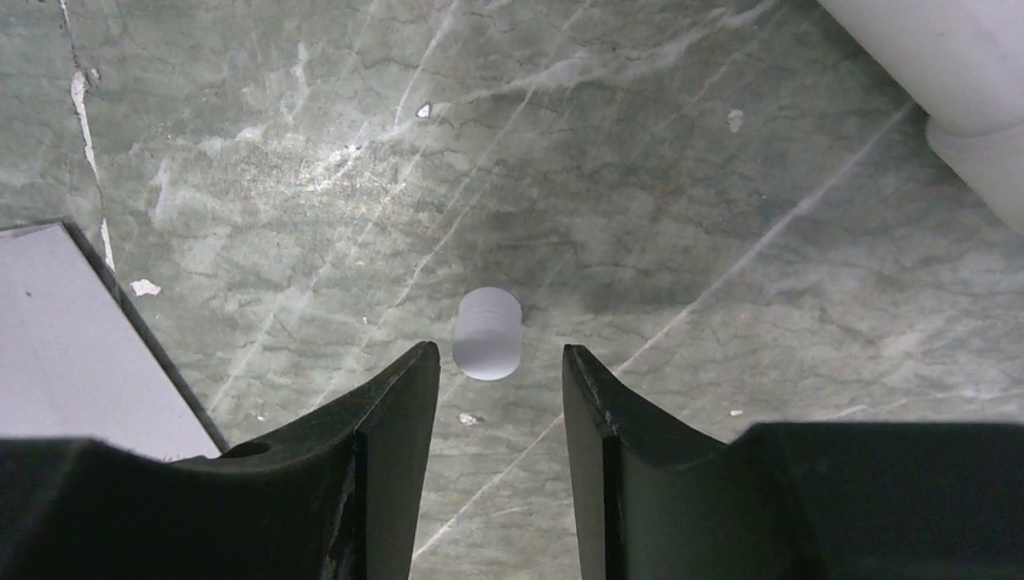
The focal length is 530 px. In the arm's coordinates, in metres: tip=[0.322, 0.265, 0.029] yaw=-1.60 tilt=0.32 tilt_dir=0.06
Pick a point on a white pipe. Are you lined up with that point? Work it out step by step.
White pipe: at (954, 73)
Spot straight below the gripper: (501, 353)
Error right in the picture ~ 0.096 m
Error up in the picture ~ 0.076 m
Picture right, in the arm's axes = (cos(yaw), sin(yaw)) = (cos(-1.60), sin(-1.60)) = (-0.029, -1.000)
Picture up, in the arm's axes = (-sin(yaw), cos(yaw)) = (1.000, -0.029)
Move = error right * picture right + error up * picture up = 0.096 * (-0.029, -1.000) + 0.076 * (1.000, -0.029) = (0.073, -0.098) m
Goal = tip + move = (0.322, 0.265) + (0.073, -0.098) = (0.395, 0.167) m
Distance to move = sqrt(0.073**2 + (-0.098)**2) = 0.122 m
Lined up (within 0.02 m)? 0.122 >= 0.02, so no
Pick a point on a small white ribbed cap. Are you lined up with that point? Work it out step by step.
Small white ribbed cap: at (489, 335)
Spot straight below the gripper: (501, 353)
Error right in the picture ~ -0.002 m
Error up in the picture ~ 0.007 m
Picture right, in the arm's axes = (cos(yaw), sin(yaw)) = (cos(-1.60), sin(-1.60)) = (-0.029, -1.000)
Picture up, in the arm's axes = (-sin(yaw), cos(yaw)) = (1.000, -0.029)
Move = error right * picture right + error up * picture up = -0.002 * (-0.029, -1.000) + 0.007 * (1.000, -0.029) = (0.007, 0.002) m
Goal = tip + move = (0.322, 0.265) + (0.007, 0.002) = (0.329, 0.267) m
Distance to move = sqrt(0.007**2 + 0.002**2) = 0.007 m
Lined up (within 0.02 m)? 0.007 < 0.02, so yes
